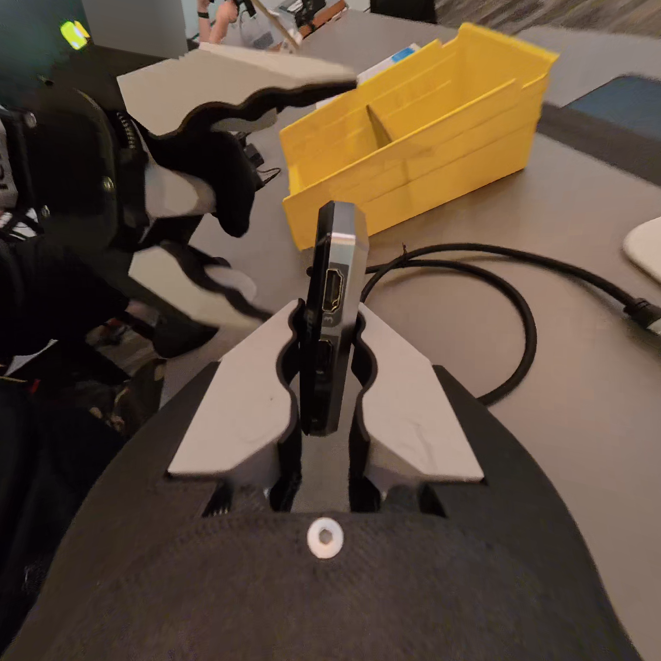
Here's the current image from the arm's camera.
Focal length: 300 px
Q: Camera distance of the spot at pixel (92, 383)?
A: about 53.2 centimetres
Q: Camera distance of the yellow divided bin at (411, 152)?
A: about 31.3 centimetres
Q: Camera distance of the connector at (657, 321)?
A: about 20.7 centimetres
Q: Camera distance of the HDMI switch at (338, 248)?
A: about 9.5 centimetres
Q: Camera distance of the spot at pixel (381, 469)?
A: about 6.9 centimetres
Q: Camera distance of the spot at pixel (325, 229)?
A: about 10.2 centimetres
